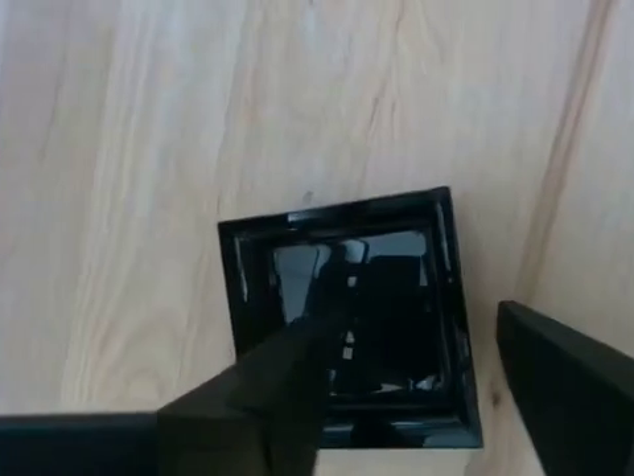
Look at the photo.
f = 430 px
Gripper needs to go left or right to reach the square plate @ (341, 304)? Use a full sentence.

The lateral correction needed for the square plate @ (341, 304) is to the left.

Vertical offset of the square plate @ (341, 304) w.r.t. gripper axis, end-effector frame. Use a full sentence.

The gripper's vertical error to the square plate @ (341, 304), expressed in its own frame, is 0.007 metres up.

